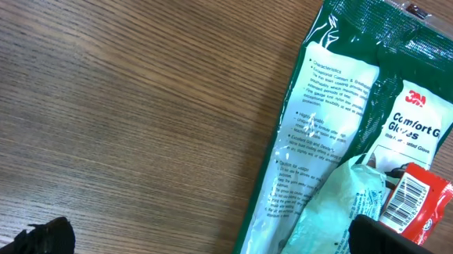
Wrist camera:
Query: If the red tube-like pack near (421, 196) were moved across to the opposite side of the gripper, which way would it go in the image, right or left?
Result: left
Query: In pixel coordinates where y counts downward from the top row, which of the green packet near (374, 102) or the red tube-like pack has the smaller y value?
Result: the green packet
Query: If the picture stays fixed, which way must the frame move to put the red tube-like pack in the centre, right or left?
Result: right
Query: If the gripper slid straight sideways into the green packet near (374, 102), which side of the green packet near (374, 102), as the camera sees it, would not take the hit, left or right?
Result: right
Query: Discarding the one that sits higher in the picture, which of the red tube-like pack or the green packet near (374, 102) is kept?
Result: the red tube-like pack
